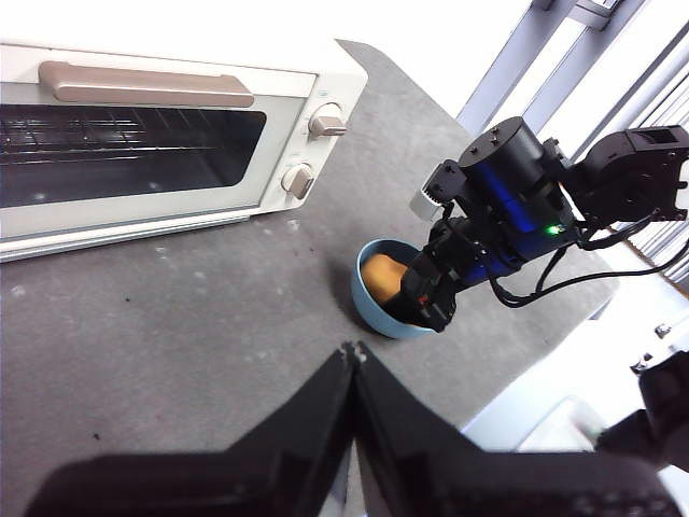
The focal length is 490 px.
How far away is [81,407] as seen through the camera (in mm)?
346

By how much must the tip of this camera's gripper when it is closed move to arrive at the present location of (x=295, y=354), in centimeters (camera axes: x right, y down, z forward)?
(-5.5, 6.1, 33.8)

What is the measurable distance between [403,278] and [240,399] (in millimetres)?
197

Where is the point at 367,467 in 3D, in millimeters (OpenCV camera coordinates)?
(3, 44, 102)

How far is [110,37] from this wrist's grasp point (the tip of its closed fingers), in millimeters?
288

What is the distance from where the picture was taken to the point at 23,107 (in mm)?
298

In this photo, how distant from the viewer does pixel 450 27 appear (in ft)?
4.37

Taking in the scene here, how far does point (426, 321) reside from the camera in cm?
48.9

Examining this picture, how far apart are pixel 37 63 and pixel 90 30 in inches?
1.50

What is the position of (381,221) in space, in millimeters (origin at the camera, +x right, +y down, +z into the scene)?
(40, -53, 680)

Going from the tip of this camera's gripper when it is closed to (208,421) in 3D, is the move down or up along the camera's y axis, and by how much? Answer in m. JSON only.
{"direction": "down", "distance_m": 0.097}

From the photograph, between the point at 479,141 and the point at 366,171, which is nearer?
the point at 479,141

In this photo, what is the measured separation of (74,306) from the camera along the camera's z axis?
39.4 cm

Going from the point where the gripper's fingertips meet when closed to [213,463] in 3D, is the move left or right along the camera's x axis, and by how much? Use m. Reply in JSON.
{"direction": "left", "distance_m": 0.017}

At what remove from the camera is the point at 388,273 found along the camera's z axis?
20.41 inches

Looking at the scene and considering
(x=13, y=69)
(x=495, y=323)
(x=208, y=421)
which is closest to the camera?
(x=13, y=69)

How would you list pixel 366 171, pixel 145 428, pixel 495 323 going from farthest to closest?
pixel 366 171, pixel 495 323, pixel 145 428

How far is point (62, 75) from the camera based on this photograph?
0.28 meters

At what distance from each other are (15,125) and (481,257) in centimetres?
37.2

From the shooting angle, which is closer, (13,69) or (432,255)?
(13,69)

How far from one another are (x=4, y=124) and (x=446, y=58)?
133.2 cm

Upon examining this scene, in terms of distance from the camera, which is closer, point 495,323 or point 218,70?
point 218,70

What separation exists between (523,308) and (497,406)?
195 millimetres

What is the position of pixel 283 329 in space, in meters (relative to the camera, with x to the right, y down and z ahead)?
(-0.067, 0.068, 0.475)

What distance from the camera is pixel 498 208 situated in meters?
0.43

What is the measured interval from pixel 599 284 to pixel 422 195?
0.56 m

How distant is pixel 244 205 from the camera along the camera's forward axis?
50.8 cm
